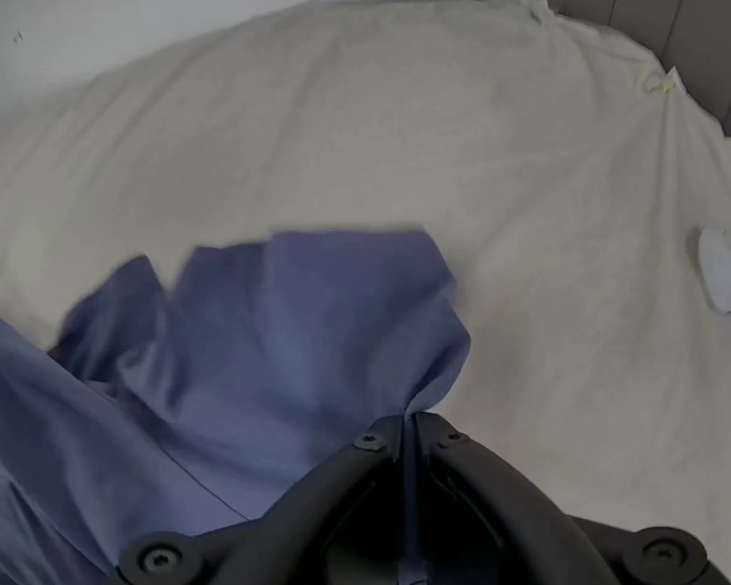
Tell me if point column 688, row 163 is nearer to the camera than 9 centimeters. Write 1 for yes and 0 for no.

0

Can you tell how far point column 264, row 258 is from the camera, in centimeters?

20.7 centimeters.

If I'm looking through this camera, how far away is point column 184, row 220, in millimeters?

I'd say 260 millimeters.

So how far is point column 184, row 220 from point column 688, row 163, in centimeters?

My estimate is 46.4 centimeters.

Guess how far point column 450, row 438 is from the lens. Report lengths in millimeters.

I'd say 87 millimeters.

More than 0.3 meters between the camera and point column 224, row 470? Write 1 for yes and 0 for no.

0

